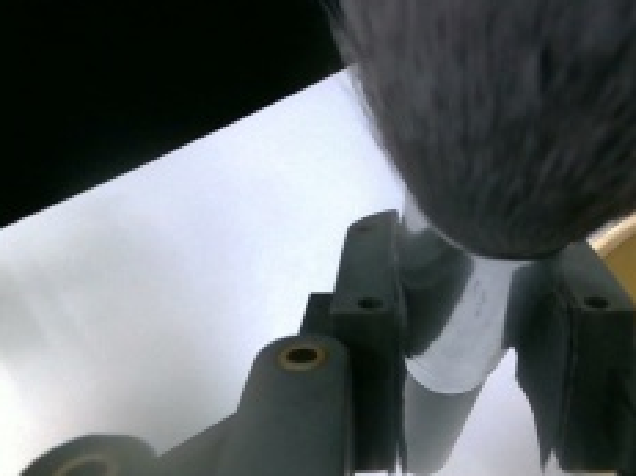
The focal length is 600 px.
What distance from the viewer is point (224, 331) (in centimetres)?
38.7

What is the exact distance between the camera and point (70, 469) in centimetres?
6.0

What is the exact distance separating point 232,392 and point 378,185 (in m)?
0.20

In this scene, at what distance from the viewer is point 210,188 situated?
0.53m

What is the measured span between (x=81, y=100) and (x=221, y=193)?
1.406ft

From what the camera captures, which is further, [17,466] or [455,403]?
[17,466]

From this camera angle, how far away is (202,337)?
1.279ft

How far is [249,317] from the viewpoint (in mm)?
391

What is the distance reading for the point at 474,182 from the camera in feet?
0.20

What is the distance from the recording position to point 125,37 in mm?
844

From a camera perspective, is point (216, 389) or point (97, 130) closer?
point (216, 389)

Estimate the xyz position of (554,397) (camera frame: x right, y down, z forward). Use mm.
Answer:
(31, 21, 75)

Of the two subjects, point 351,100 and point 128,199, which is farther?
point 351,100

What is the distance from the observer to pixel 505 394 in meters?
0.29

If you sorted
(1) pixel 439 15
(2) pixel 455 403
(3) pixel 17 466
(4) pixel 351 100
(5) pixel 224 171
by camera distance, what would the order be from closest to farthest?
1. (1) pixel 439 15
2. (2) pixel 455 403
3. (3) pixel 17 466
4. (5) pixel 224 171
5. (4) pixel 351 100

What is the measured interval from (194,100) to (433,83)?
91.6 centimetres

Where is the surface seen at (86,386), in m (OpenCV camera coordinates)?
(-0.136, 0.089, 0.383)

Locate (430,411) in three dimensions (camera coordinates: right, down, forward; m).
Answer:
(0.022, 0.033, 0.113)

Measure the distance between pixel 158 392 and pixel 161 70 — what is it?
2.074 feet

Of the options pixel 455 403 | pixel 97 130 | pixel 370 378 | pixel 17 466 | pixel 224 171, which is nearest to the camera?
pixel 370 378

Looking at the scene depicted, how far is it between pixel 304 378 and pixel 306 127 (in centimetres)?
52.0

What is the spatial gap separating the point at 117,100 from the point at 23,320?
49.3 cm

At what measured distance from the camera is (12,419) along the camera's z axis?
0.38m
